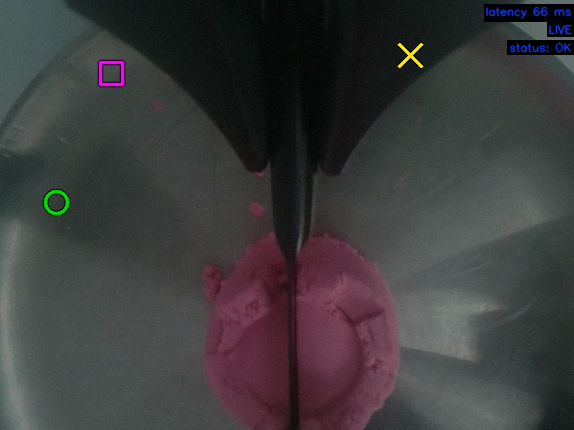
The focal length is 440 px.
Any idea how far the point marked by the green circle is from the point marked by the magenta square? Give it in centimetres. It comes to 5.3 centimetres.
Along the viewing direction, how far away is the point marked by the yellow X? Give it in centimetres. 7.0 centimetres from the camera.
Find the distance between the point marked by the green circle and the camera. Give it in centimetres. 16.9 centimetres from the camera.
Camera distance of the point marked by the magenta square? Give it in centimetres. Close to 15.7 centimetres.
